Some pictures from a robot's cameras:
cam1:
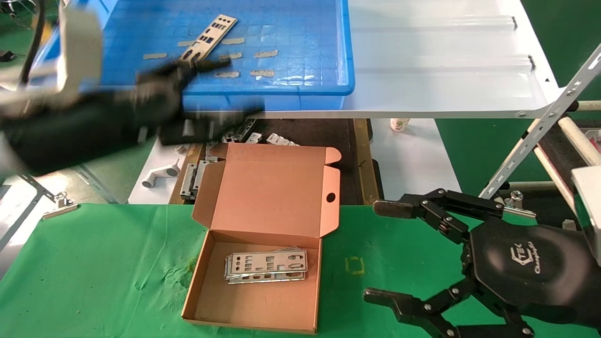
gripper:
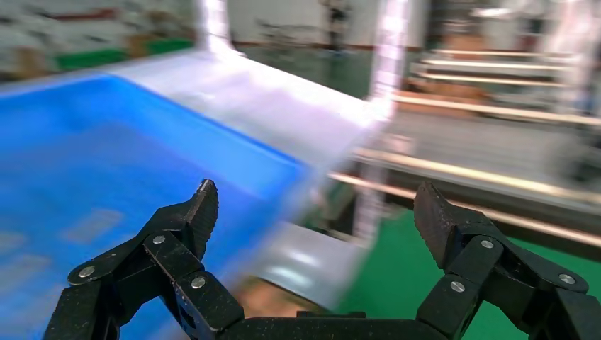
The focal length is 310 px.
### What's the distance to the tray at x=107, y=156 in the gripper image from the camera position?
Somewhere near 39.0 cm.

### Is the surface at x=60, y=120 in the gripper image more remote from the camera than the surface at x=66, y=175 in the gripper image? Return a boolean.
True

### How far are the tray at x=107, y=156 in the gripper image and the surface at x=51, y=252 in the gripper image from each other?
Roughly 15.3 cm in a straight line.

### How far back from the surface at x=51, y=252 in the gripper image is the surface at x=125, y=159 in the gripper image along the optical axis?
Estimated 11.6 cm.

